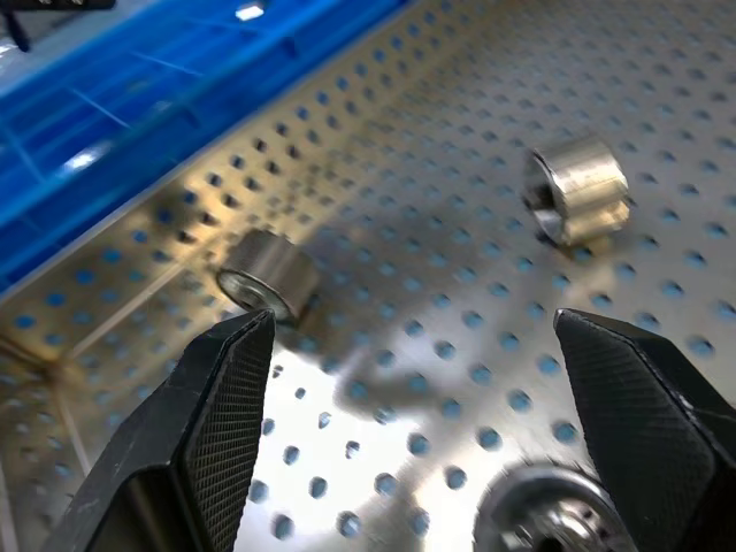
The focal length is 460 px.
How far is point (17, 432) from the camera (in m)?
0.187
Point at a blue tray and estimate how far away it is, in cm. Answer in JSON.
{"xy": [177, 74], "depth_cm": 33.8}
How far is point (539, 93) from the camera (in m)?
0.233
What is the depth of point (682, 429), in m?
0.061
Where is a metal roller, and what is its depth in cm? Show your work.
Location: (267, 273)
Endpoints: (230, 253), (308, 298)
Apparent size = sqrt((308 - 230)^2 + (298 - 253)^2) = 90 px
Real size ≈ 3.6 cm
Distance = focal length * real size / apparent size = 460 * 3.6 / 90 = 18.4 cm
